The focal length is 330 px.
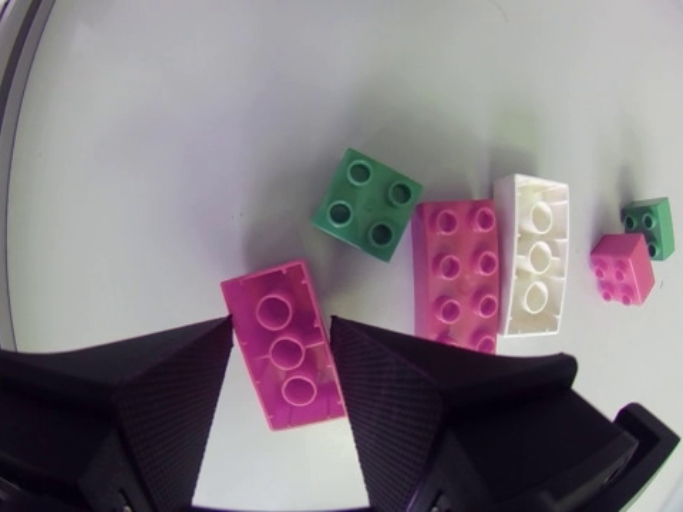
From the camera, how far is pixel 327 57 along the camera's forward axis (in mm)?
129

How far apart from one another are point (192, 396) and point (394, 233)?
8.9 centimetres

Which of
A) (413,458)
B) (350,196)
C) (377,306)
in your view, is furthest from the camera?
(377,306)

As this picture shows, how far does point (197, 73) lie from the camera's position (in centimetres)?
12.6

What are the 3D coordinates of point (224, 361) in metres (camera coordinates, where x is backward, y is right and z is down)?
(-0.128, -0.049, 0.046)

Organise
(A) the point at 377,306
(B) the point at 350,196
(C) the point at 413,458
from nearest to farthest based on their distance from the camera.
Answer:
1. (C) the point at 413,458
2. (B) the point at 350,196
3. (A) the point at 377,306

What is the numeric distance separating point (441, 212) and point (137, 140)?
0.140 m

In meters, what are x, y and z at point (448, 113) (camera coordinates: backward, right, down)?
(-0.132, 0.051, -0.063)

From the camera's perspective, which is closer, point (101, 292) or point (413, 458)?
point (413, 458)

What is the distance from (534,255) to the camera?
11.7 centimetres

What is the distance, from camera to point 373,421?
9.9cm

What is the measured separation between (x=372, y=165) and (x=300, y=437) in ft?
0.406

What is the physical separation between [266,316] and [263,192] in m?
0.053

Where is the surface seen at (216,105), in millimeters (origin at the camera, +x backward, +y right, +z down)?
(-127, -54, -68)

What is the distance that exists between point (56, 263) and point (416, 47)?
0.221 meters

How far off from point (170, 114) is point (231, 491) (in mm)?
200

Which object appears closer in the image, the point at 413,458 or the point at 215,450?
the point at 413,458

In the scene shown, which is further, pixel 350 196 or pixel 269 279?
pixel 269 279

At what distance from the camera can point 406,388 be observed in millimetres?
77

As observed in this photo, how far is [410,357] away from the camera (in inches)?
3.23

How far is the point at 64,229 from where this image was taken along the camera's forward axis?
0.126 metres

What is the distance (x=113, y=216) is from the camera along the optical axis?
0.127m

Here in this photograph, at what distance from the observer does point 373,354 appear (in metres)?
0.099
